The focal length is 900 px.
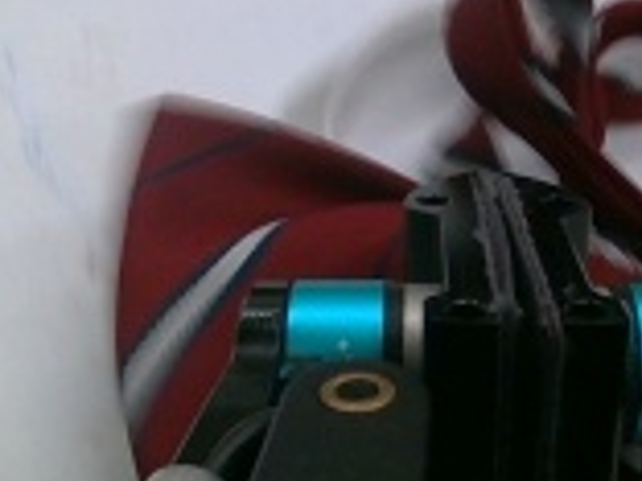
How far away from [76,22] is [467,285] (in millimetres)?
129

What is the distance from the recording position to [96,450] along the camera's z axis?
0.418 feet

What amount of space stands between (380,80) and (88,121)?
0.055 meters

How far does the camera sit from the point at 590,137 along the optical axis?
0.145 m

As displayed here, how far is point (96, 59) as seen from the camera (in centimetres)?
17.9

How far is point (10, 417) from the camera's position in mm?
137

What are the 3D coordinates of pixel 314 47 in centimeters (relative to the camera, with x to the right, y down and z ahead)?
(-0.1, -3.9, 17.8)

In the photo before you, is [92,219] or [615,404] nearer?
[615,404]

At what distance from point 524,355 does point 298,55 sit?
110 mm

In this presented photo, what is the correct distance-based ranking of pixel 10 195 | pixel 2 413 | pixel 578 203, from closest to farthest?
1. pixel 578 203
2. pixel 2 413
3. pixel 10 195

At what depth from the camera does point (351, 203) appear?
138mm

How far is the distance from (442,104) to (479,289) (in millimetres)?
89

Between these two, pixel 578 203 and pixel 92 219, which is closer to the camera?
pixel 578 203

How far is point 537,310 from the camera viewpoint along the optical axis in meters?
0.080

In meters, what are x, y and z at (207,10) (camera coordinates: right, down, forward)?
(-0.023, -0.048, 0.185)

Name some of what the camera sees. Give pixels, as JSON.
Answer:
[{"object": "bow tie", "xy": [211, 261]}]

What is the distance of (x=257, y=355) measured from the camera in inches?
3.30

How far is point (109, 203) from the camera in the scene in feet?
0.519
